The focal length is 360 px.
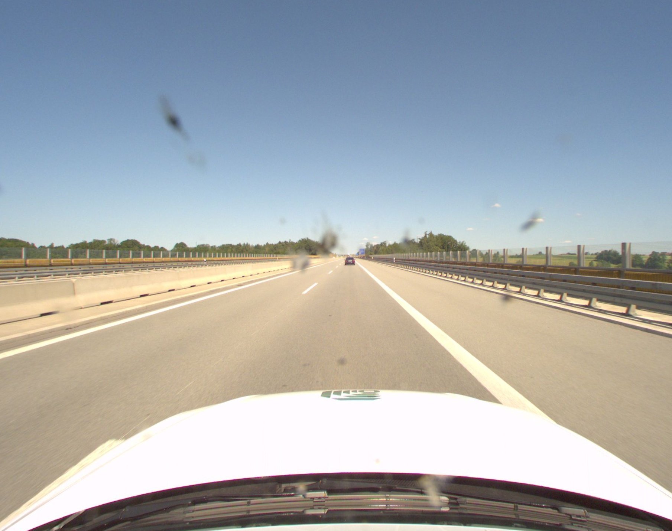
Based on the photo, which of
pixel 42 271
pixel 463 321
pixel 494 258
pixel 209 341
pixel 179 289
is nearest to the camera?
pixel 209 341

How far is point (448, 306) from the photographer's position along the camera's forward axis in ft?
35.1

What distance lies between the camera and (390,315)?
9219mm

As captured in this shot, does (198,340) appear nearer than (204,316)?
Yes

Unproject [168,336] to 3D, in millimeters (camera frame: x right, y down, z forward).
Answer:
(-3358, 1410, 7403)

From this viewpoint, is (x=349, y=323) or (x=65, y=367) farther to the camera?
(x=349, y=323)

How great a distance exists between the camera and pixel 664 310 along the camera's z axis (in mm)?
8411

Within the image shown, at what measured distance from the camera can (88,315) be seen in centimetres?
952

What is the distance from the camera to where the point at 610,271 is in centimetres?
1048

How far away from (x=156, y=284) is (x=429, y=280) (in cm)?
1450

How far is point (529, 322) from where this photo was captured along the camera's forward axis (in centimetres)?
781

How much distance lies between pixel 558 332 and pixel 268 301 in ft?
29.2

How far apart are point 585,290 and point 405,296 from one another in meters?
5.60

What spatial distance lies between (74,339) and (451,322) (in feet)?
25.7

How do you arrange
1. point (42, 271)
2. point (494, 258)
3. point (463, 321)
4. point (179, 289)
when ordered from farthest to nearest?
point (42, 271), point (494, 258), point (179, 289), point (463, 321)

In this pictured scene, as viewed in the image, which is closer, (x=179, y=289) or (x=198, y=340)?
(x=198, y=340)

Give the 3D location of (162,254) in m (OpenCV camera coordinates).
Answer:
(-20.61, -1.33, 43.44)

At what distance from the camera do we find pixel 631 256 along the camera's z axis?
990cm

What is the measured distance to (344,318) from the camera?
29.8ft

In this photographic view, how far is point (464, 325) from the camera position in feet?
25.7

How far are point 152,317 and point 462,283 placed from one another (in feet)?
46.6

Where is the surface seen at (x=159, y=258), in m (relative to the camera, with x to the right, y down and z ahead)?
(-20.66, -0.86, 42.92)

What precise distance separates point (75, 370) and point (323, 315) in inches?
214
